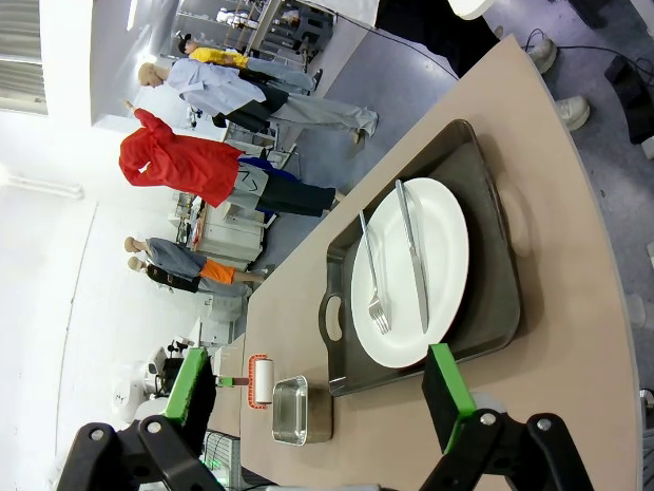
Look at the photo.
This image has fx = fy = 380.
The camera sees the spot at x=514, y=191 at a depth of 383 millimeters.
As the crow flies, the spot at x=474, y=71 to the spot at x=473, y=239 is 244 millimeters.
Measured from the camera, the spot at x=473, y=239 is 424 millimeters away.
